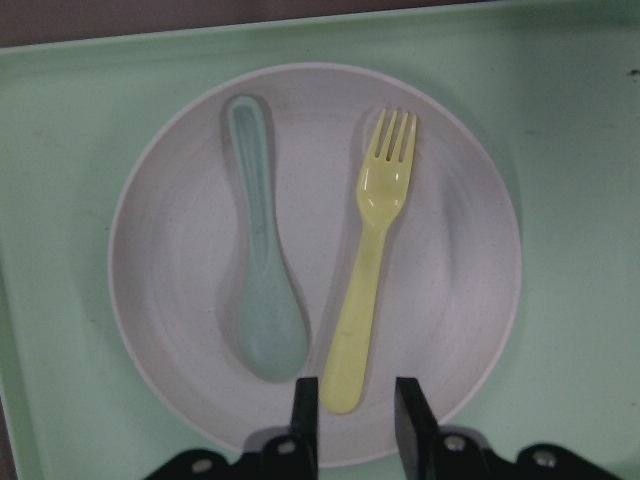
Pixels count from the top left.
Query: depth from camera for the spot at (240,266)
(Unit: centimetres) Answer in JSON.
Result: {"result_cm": 24.5}
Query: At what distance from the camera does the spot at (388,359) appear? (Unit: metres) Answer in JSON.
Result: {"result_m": 0.255}
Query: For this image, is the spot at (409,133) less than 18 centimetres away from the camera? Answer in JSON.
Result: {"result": false}
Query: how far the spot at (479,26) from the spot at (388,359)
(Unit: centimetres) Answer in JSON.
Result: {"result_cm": 17.9}
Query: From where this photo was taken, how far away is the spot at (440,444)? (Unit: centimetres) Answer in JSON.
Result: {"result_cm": 11.3}
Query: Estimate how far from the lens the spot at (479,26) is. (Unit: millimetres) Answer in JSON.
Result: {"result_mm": 231}
